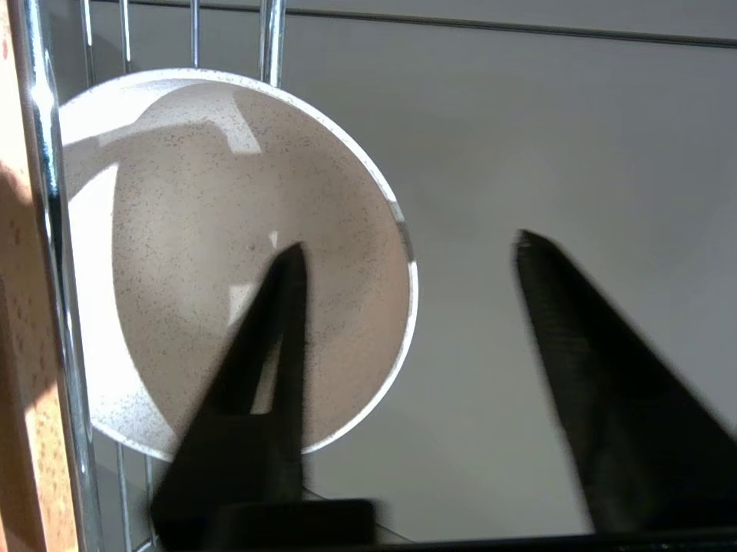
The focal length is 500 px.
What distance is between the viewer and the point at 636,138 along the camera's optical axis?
20.9cm

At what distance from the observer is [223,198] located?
176 mm

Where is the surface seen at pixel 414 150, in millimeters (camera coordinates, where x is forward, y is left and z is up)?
(258, -23, 64)

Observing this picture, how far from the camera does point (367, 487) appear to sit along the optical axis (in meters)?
0.349

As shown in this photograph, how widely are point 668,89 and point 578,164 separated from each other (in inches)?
1.73

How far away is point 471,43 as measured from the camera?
9.01 inches

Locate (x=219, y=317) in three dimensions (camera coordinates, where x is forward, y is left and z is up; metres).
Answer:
(0.185, 0.055, -0.016)

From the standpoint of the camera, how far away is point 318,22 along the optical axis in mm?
261

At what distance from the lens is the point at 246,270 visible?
0.184 meters

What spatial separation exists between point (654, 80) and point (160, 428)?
0.231 metres

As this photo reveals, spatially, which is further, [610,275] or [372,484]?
[372,484]

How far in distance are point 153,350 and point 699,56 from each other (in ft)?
0.769

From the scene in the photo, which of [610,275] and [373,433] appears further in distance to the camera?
[373,433]

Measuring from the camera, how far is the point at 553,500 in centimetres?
28.0

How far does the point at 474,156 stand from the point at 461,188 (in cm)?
1.8

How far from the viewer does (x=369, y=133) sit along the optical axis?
267mm

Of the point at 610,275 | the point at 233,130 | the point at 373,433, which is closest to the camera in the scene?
the point at 233,130

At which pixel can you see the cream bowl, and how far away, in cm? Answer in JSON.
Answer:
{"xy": [206, 253], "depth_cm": 18.2}
